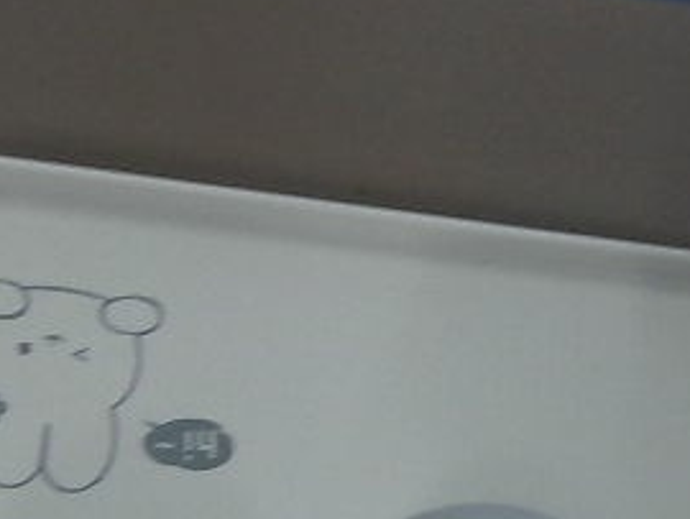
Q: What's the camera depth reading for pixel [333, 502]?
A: The depth is 38.0 centimetres.
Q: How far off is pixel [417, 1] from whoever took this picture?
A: Depth: 39.1 centimetres.
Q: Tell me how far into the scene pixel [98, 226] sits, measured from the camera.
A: 36.6 centimetres from the camera.
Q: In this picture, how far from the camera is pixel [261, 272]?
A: Approximately 37.7 centimetres.
